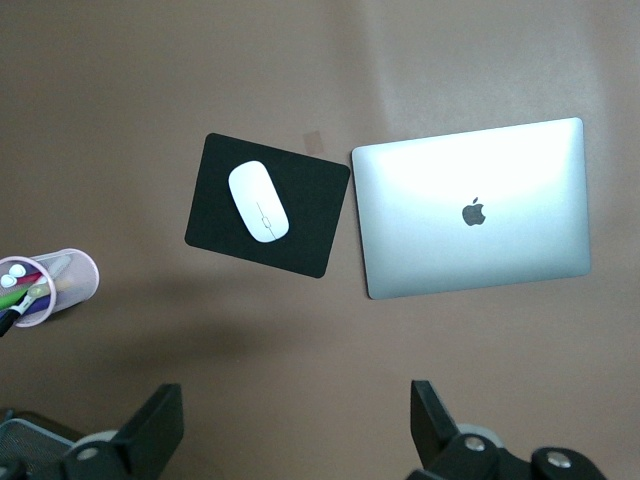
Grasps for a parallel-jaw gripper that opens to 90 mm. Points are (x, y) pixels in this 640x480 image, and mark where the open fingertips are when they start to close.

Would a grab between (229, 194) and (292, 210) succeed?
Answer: Yes

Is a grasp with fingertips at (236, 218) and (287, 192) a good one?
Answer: Yes

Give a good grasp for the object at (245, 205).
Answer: [[235, 213], [285, 192]]

